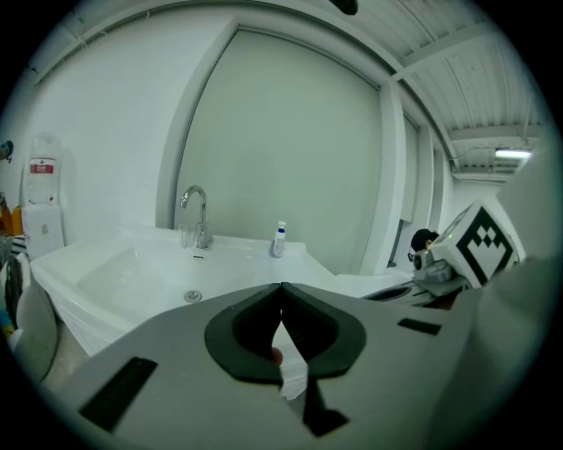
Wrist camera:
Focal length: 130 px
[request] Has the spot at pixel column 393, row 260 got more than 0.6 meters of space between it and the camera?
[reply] yes
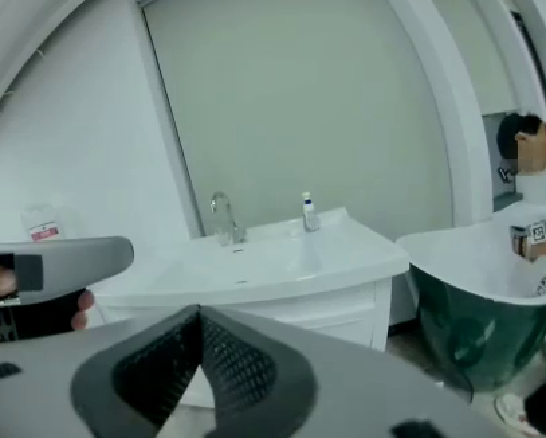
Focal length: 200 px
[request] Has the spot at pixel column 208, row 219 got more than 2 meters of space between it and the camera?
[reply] no
